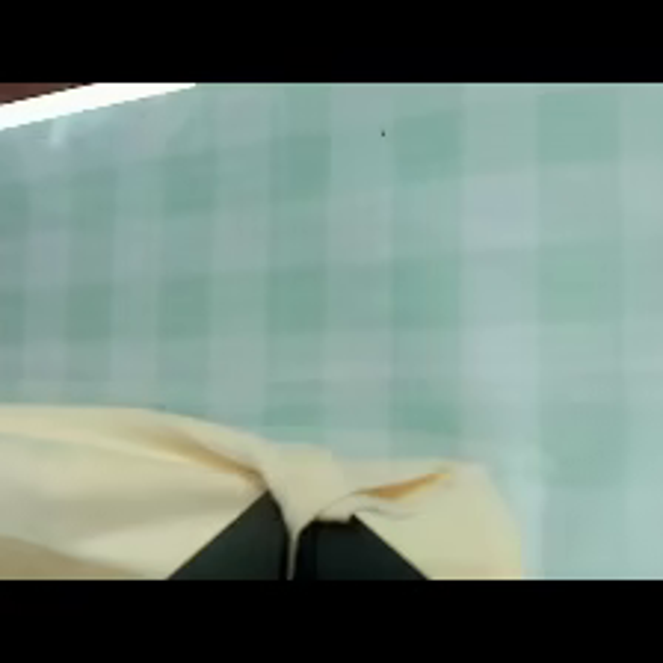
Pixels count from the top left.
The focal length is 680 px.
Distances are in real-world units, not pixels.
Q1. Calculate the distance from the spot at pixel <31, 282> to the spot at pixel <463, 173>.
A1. 307 millimetres.

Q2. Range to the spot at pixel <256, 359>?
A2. 409 millimetres.

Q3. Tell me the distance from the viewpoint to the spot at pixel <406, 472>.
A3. 366 millimetres.

